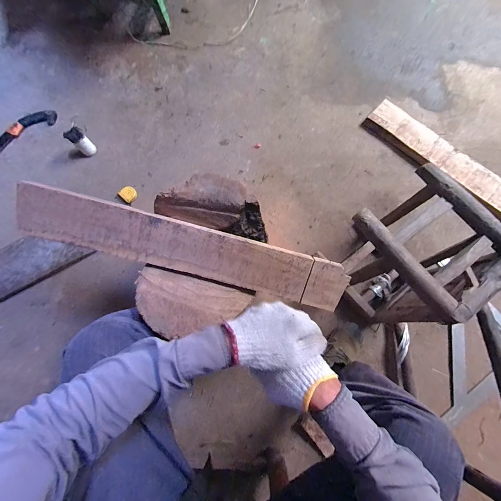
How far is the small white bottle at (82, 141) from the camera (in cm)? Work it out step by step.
Edges: (68, 129), (94, 155)
Physical size: about 13.8 cm
Size in pixels = sqrt((94 - 68)^2 + (155 - 129)^2) = 37 px
Focal length: about 240 px
Distance = focal length * physical size / size in pixels = 240 * 13.8 / 37 = 89.5 cm
